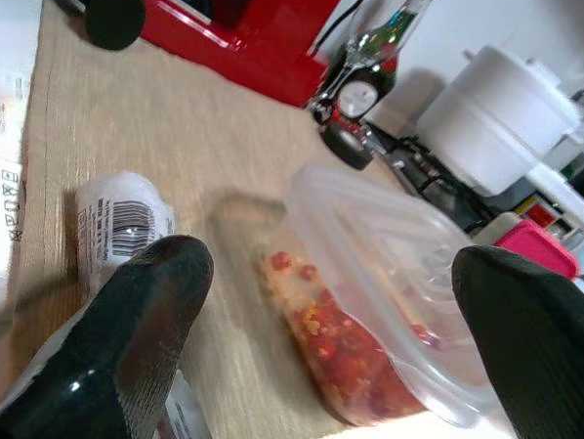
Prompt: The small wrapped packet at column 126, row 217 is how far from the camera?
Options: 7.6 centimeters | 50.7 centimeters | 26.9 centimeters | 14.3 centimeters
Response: 14.3 centimeters

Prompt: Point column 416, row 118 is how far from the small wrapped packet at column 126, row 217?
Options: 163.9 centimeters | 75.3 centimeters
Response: 75.3 centimeters

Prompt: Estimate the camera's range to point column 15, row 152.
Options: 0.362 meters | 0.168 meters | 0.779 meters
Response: 0.168 meters

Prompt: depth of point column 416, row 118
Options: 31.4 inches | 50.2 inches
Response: 31.4 inches

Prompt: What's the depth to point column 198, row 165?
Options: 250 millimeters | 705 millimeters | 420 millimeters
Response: 250 millimeters

